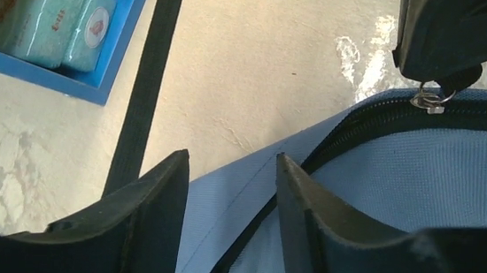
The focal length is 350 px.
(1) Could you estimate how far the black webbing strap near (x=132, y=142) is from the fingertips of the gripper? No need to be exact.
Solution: It's 15 cm.
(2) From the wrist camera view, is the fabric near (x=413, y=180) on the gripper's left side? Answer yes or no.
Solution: No
